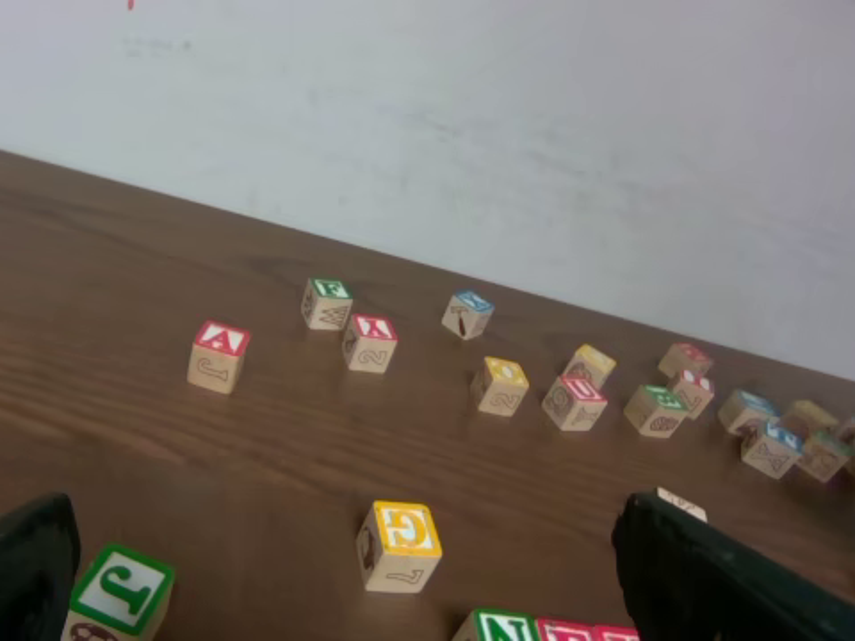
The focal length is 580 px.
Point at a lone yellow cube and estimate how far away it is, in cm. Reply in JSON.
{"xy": [403, 545], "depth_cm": 27.1}
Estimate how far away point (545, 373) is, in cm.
51.4
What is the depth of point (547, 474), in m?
0.394
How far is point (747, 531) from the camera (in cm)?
40.3
